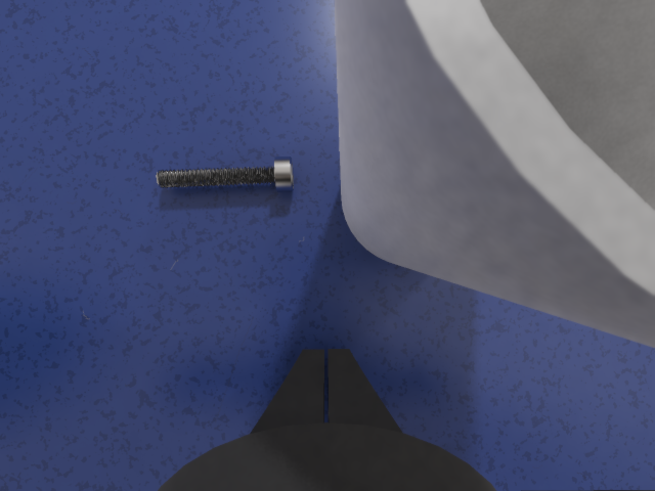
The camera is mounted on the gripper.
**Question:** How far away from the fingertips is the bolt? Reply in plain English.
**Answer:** That's about 6.9 cm.

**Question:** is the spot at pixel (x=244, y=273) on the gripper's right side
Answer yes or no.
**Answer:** No.

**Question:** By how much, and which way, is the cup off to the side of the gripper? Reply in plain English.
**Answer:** My estimate is 0.8 cm to the right.

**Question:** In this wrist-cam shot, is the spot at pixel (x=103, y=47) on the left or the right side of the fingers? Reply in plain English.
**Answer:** Easy: left.

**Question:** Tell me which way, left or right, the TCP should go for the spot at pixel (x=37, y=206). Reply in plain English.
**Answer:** Going by the photo, left.

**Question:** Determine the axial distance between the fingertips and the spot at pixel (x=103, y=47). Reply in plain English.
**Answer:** 4.0 cm forward.

